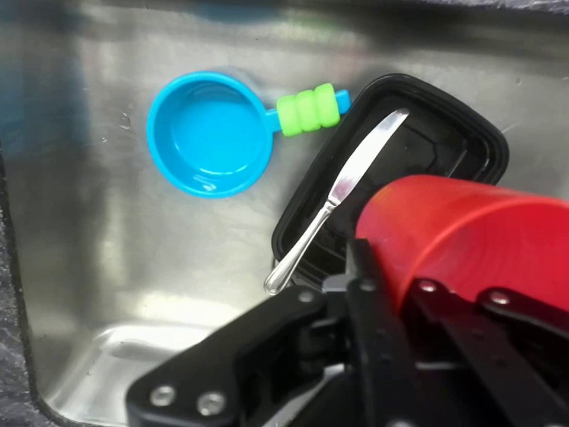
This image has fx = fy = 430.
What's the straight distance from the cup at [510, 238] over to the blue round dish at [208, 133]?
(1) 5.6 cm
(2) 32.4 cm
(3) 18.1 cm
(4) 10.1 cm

2

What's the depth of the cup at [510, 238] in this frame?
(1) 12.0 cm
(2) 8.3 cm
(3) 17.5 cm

3

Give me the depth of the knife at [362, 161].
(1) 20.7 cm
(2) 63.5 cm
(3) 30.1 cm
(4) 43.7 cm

4

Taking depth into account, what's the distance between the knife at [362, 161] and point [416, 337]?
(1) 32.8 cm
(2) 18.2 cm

1

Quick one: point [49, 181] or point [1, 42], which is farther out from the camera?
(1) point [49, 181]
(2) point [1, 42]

1

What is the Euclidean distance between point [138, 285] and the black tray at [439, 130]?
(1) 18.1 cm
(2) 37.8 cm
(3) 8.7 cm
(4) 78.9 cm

2

